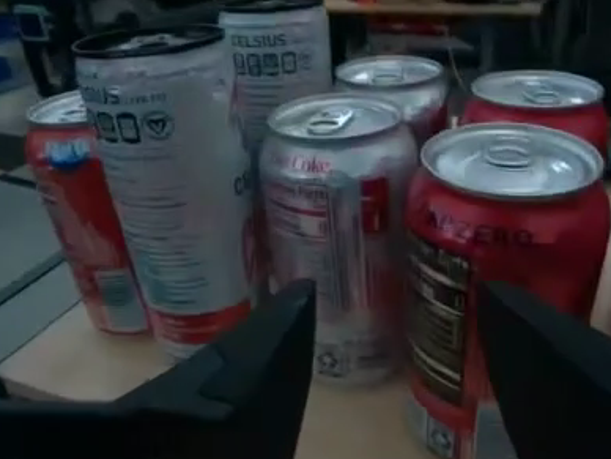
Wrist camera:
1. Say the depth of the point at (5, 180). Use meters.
2.734 m
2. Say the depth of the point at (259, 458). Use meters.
0.068 m
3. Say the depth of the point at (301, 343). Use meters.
0.088 m
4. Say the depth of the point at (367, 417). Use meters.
0.226 m
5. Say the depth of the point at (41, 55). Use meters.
3.591 m
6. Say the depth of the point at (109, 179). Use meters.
0.200 m
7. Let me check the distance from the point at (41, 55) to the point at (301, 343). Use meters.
4.107 m
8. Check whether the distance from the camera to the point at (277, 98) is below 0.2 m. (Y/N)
N
